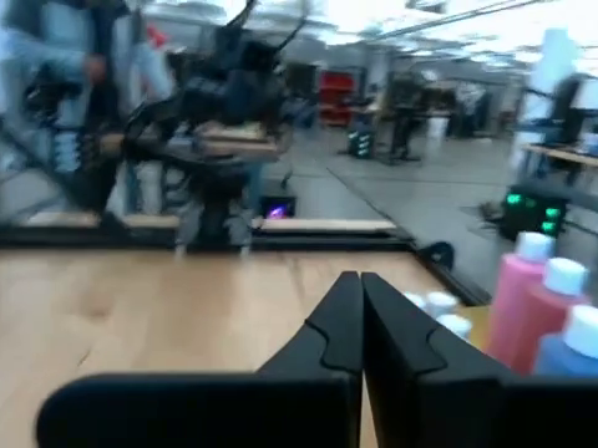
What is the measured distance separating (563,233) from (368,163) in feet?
9.361

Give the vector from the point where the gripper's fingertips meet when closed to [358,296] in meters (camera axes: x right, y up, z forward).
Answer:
(-0.005, 0.002, -0.021)

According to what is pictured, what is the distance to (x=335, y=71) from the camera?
5.440 meters

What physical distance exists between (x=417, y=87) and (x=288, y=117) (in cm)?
539.4

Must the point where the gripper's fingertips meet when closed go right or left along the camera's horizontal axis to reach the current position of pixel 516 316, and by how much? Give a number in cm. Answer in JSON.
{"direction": "right", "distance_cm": 19.6}

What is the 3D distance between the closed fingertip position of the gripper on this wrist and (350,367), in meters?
0.050

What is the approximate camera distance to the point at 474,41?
16.716 feet

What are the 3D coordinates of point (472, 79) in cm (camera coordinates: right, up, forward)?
(232.0, 193.7, 522.8)

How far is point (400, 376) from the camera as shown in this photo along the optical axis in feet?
0.223

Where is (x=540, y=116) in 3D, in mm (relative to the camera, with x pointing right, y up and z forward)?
(2407, 1076, 3865)

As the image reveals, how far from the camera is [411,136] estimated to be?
5613mm

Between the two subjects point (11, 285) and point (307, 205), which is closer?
point (11, 285)

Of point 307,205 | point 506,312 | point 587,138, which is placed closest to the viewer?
point 506,312

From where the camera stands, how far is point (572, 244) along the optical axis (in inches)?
136.23

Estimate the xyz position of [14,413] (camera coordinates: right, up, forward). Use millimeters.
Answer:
(-237, -159, 353)

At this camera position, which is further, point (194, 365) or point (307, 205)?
point (307, 205)

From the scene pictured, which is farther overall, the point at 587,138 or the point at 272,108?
the point at 587,138

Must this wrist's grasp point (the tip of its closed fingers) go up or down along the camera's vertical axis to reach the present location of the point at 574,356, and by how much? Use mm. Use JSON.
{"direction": "down", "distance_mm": 64}

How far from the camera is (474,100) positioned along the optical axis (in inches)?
208.25

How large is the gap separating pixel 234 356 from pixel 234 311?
3.72 inches

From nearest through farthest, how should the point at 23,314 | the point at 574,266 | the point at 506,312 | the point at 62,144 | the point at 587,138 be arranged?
the point at 574,266 < the point at 506,312 < the point at 23,314 < the point at 62,144 < the point at 587,138

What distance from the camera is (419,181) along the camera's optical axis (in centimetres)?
534.4

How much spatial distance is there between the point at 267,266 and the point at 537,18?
5.699m

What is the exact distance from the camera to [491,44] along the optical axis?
199.56 inches

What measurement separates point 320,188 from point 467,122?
7.843ft

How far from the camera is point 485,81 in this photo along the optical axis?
521.5cm

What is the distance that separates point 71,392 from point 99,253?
2.308 ft
